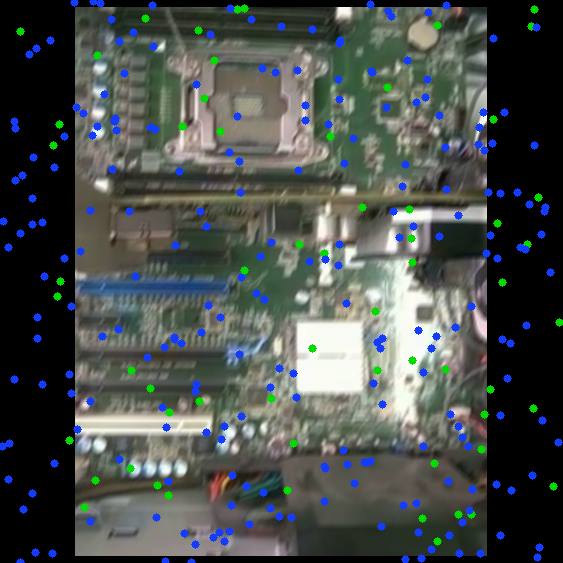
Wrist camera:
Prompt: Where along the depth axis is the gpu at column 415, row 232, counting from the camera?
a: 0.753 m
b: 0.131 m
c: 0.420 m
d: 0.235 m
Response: b

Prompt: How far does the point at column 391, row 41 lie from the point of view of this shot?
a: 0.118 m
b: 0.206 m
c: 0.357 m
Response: c

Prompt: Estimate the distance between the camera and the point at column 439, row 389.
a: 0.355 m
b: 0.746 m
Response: a

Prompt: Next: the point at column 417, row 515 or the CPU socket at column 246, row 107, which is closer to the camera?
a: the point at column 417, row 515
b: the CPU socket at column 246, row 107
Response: a

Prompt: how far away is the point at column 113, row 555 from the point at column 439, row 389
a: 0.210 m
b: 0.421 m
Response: a

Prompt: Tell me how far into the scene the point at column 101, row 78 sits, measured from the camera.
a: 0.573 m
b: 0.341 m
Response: b

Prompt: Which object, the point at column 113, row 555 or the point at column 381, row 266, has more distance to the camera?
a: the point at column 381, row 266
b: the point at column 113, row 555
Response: a

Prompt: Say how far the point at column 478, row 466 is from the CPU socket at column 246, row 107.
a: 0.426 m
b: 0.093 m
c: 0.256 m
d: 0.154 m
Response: c

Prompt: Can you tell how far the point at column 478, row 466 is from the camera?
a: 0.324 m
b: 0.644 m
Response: a

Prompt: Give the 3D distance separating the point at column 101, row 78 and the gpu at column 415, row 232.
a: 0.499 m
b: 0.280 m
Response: b

